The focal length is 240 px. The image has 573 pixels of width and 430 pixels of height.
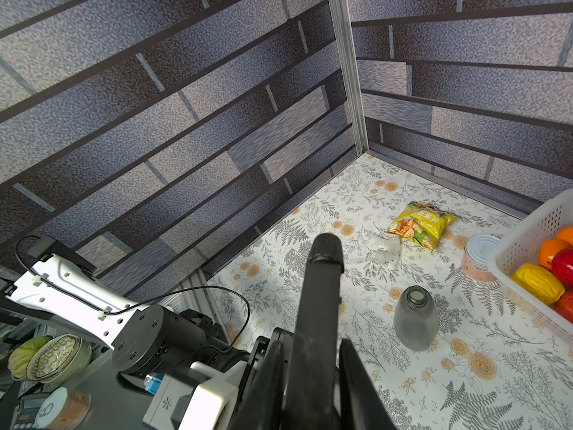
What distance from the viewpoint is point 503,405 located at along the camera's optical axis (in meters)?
0.355

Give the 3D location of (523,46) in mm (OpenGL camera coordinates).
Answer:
(427, 285, -396)

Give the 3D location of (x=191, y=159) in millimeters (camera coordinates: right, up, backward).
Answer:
(-243, 135, -655)

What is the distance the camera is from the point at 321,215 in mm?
774

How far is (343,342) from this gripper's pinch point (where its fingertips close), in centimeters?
1.4

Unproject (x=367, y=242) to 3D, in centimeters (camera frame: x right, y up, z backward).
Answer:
(22.6, -7.0, -64.3)

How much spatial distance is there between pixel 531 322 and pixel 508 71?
45.0 cm

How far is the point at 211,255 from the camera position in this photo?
0.820 m

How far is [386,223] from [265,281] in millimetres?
378

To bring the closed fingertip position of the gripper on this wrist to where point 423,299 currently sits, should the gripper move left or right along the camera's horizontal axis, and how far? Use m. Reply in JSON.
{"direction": "right", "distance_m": 0.209}

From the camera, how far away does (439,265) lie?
53.2cm

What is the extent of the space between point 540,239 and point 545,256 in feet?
0.150

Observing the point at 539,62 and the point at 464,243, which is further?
the point at 464,243

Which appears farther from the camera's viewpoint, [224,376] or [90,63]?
[90,63]

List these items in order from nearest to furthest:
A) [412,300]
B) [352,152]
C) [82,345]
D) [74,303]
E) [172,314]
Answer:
[172,314], [74,303], [412,300], [82,345], [352,152]

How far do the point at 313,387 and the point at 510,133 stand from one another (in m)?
0.679

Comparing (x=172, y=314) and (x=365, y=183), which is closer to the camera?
(x=172, y=314)

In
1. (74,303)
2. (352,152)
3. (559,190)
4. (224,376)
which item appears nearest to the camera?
(224,376)

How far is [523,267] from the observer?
399mm

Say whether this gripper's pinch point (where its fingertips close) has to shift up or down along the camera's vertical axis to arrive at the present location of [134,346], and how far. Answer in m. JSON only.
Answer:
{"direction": "down", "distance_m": 0.065}

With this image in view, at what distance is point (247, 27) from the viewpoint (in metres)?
0.587

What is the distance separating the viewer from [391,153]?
0.831 m

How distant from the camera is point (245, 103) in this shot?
66.0 centimetres

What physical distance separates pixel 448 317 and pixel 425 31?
1.921ft

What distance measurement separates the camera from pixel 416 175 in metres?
0.729

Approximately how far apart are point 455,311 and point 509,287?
0.395ft

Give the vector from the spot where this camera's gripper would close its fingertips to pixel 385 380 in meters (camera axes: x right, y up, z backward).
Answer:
(0.180, -0.243, -0.345)
